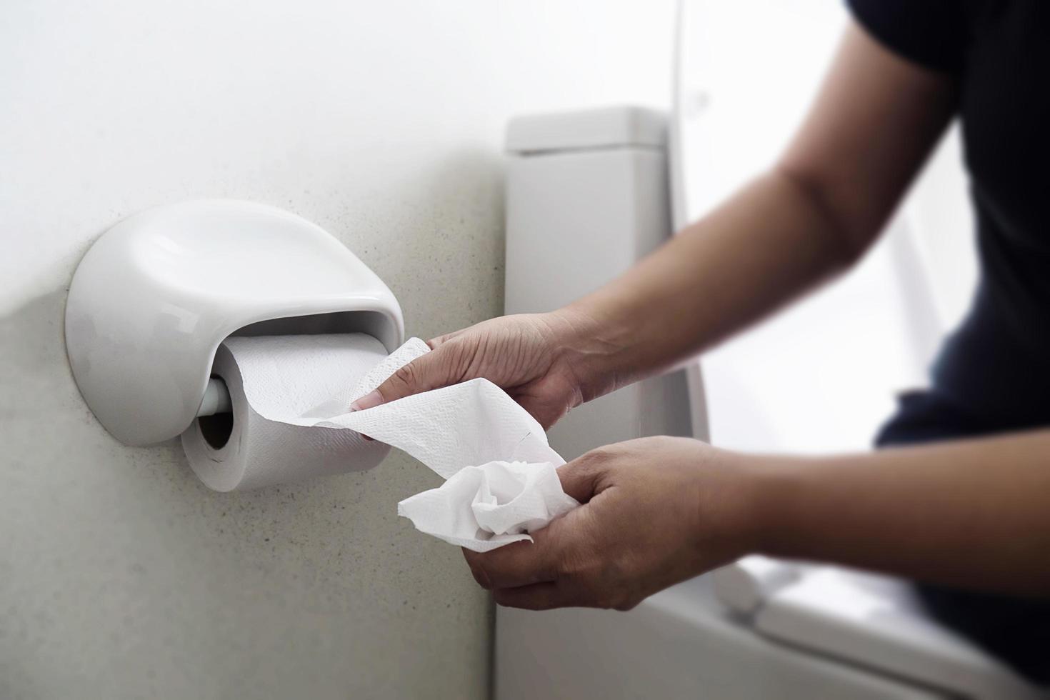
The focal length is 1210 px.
Tell me how long the toilet tank at pixel (x=590, y=243) is, end to end. Give it in cm. Digits only.
32.5

From where this photo was taken, how far away is the toilet tank lid (cm)? Digits only.
116.7

Depth to the toilet tank at pixel (x=590, y=243), please. Give it in cm. Digits only.
119.0

